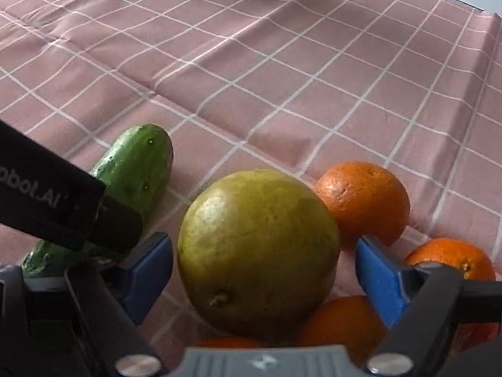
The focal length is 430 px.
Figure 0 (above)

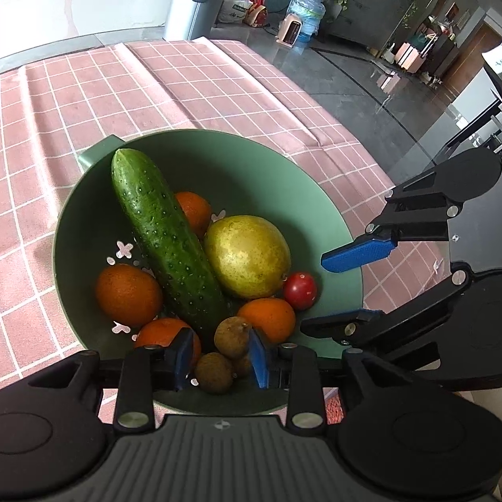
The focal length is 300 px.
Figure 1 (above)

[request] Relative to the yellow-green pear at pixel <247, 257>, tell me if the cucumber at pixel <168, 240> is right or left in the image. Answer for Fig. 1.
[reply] Left.
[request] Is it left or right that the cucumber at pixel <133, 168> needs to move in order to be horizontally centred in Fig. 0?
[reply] Right.
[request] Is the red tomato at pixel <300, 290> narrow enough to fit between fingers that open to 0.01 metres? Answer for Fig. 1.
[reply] No.
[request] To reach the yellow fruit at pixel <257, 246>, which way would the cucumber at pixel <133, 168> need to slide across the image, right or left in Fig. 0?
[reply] Right.
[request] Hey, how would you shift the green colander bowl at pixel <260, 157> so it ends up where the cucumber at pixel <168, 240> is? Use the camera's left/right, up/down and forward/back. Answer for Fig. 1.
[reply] 0.065 metres left, then 0.071 metres down, then 0.043 metres back.
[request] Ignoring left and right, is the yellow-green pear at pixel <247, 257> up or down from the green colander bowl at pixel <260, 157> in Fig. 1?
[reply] Down.
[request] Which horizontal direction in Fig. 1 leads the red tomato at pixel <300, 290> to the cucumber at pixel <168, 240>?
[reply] Left.
